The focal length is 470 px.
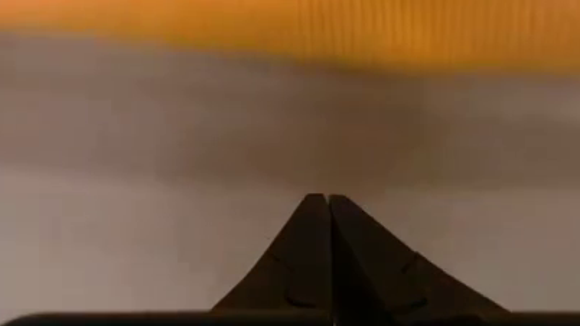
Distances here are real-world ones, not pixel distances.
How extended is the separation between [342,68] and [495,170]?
0.044 m

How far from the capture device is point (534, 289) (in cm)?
11.4

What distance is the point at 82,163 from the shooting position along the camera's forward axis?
127mm

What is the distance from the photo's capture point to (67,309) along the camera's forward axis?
13.5cm

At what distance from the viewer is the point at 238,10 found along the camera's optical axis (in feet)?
0.326

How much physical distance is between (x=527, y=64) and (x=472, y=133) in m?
0.021

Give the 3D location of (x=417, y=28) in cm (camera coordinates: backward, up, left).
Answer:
(-9.5, 2.8, -2.7)

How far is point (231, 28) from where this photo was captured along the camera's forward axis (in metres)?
0.102

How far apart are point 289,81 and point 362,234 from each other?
0.154ft

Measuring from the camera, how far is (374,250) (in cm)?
7.7

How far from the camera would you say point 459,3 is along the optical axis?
0.304 ft

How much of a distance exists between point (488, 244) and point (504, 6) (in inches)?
2.22

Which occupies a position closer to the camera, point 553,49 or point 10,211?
point 553,49

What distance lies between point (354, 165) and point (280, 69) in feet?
0.098

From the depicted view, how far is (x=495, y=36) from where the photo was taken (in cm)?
9.3

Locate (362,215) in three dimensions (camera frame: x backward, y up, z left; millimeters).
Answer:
(-93, -10, -14)

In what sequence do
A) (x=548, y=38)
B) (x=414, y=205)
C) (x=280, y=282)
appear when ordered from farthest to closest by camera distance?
(x=414, y=205) > (x=548, y=38) > (x=280, y=282)

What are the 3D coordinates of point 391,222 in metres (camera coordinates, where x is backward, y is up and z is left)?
(-0.117, -0.015, -0.025)

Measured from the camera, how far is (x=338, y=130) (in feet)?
0.377

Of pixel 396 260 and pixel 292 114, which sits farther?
pixel 292 114

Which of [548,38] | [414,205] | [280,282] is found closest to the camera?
[280,282]

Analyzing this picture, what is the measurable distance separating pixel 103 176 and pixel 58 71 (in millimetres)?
31
